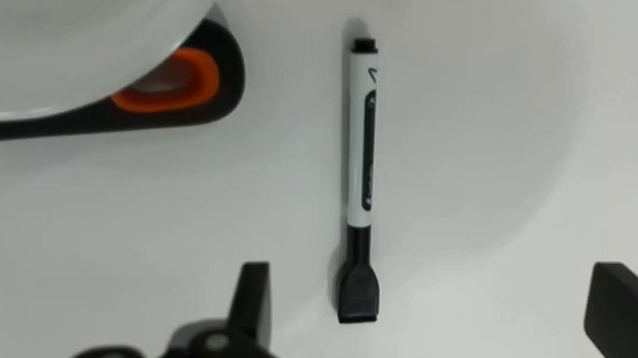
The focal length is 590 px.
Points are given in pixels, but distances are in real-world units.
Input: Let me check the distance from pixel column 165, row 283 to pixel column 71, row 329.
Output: Around 4.8 centimeters.
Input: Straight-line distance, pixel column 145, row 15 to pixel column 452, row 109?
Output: Around 13.0 centimeters.
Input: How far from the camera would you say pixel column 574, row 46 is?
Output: Around 24.6 centimeters.
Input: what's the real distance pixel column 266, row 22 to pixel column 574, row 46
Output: Around 12.6 centimeters.
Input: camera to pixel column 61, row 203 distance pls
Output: Around 24.4 centimeters.
